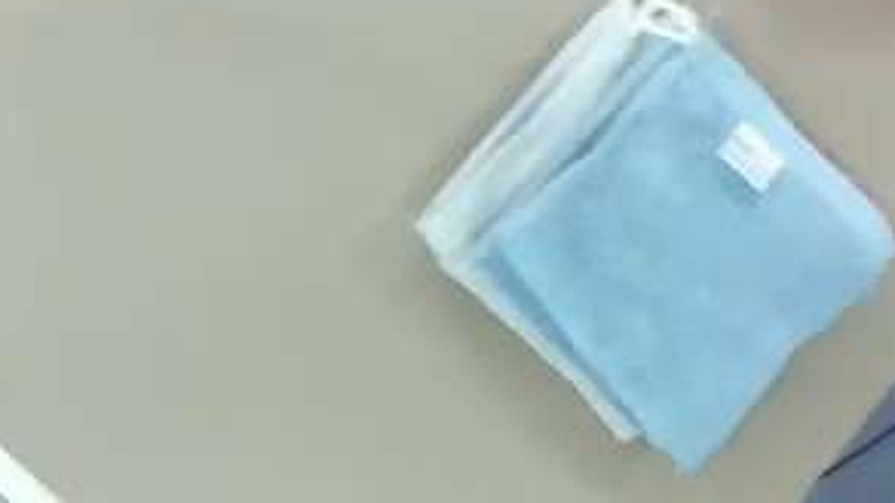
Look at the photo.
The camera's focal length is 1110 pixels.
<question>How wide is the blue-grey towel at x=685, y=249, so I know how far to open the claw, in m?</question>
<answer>about 0.204 meters</answer>
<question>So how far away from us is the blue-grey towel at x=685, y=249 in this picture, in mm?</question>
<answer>about 577 millimeters</answer>
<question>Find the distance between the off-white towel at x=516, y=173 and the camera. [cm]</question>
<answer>about 58.8 centimeters</answer>
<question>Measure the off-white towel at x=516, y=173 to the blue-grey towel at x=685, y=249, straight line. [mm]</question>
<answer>about 99 millimeters</answer>
